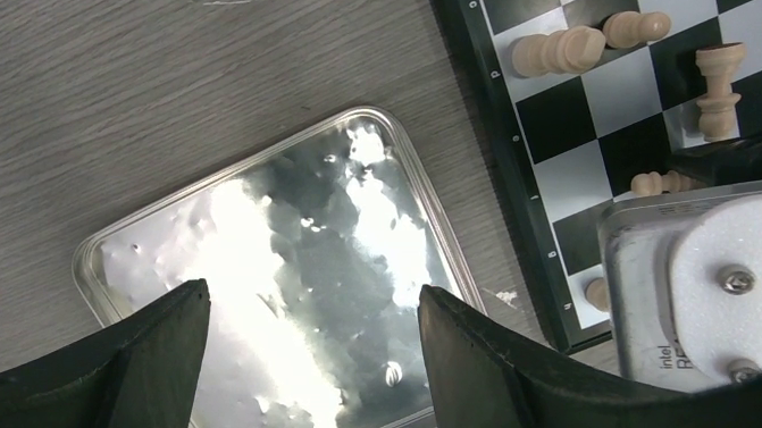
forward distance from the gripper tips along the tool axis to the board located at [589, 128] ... 10.3 centimetres
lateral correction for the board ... right
